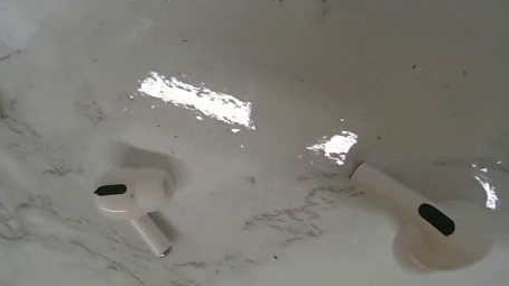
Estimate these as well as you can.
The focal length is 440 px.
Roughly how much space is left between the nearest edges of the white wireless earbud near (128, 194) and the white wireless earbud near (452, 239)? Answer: 5.0 cm
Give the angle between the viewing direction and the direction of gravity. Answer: 32 deg
